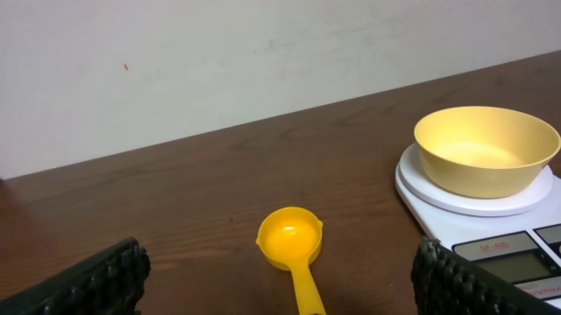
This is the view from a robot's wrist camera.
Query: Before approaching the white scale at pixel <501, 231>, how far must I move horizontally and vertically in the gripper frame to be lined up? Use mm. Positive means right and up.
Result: [195, -96]
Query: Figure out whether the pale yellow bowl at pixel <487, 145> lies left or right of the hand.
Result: right
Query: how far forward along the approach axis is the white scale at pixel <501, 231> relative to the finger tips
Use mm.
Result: 125
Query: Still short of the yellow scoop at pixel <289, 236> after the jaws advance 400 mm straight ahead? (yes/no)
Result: No
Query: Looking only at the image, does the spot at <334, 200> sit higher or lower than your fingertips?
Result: Higher
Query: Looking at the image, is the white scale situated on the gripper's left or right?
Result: right
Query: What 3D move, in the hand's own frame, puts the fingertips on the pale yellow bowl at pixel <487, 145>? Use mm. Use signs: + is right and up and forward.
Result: [228, -53, 217]
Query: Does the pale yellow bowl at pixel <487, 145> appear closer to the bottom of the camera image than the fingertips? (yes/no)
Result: No
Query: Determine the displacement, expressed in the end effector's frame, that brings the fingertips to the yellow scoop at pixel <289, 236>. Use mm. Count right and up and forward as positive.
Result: [8, -140, 168]
